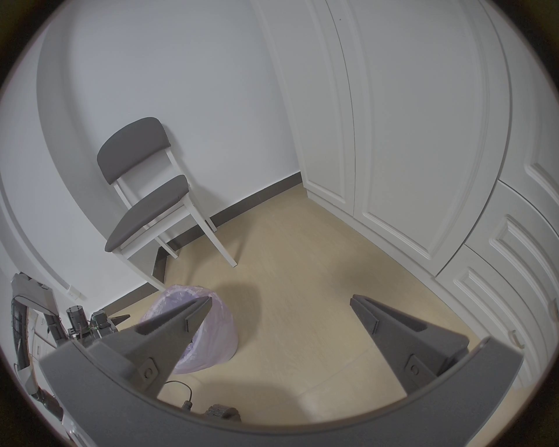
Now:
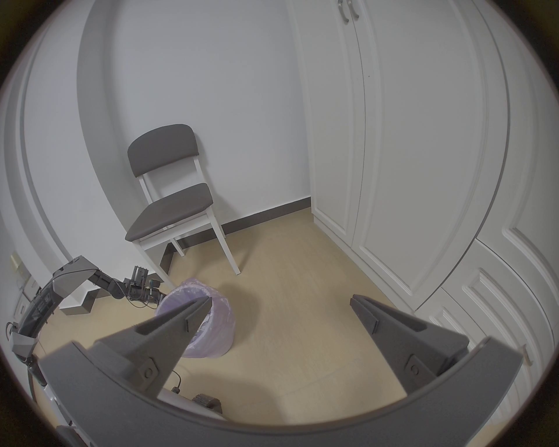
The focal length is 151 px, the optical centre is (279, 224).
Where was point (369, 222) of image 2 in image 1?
[369, 183]
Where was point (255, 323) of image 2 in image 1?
[260, 316]
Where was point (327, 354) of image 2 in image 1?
[346, 339]
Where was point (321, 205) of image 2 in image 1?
[313, 177]
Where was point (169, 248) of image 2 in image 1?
[161, 252]
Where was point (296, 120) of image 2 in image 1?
[271, 91]
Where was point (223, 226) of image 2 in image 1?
[211, 218]
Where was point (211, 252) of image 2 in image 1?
[204, 249]
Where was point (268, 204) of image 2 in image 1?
[256, 187]
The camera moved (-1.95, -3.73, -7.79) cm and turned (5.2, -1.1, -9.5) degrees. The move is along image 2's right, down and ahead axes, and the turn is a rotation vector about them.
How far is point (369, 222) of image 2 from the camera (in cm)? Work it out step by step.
Same point in image 1: (369, 183)
Lens distortion: too large to triangulate
Depth ≈ 53.3 cm
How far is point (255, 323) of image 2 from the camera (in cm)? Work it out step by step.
Same point in image 1: (260, 316)
Lens distortion: too large to triangulate
Depth ≈ 54.9 cm
